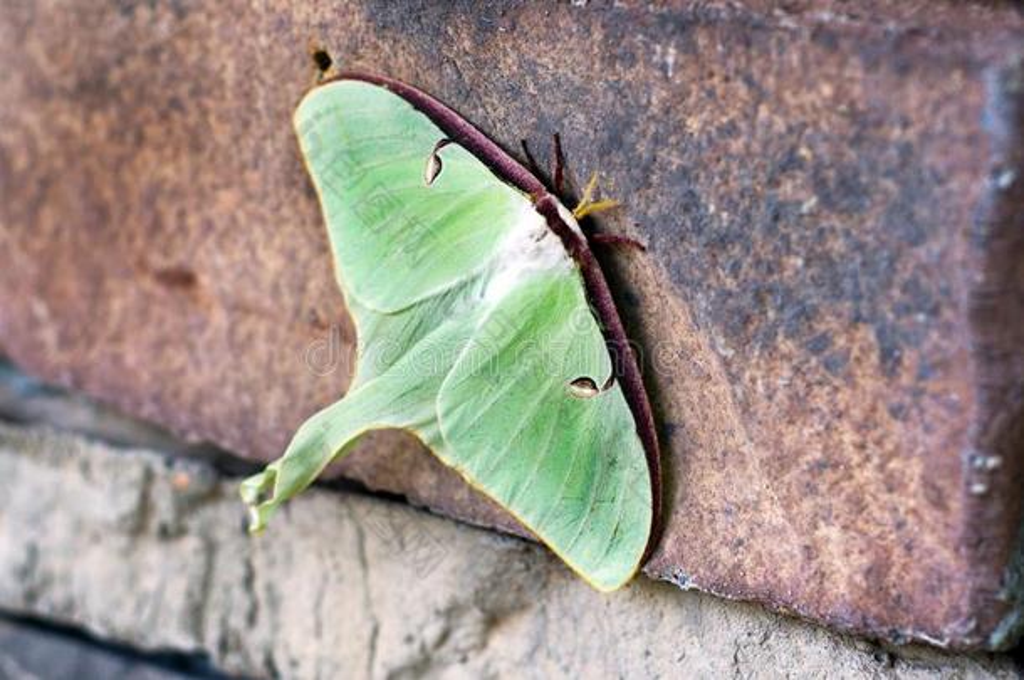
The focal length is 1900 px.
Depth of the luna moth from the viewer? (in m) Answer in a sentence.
The camera depth at the luna moth is 0.317 m.
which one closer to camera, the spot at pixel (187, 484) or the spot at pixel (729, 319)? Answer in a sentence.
In the comparison between the spot at pixel (187, 484) and the spot at pixel (729, 319), the closer to the camera is the spot at pixel (729, 319).
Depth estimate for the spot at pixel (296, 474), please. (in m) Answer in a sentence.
Judging by eye, the spot at pixel (296, 474) is 0.324 m from the camera.
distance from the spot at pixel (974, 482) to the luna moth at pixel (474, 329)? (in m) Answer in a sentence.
The 3D distance between the spot at pixel (974, 482) and the luna moth at pixel (474, 329) comes to 0.086 m.
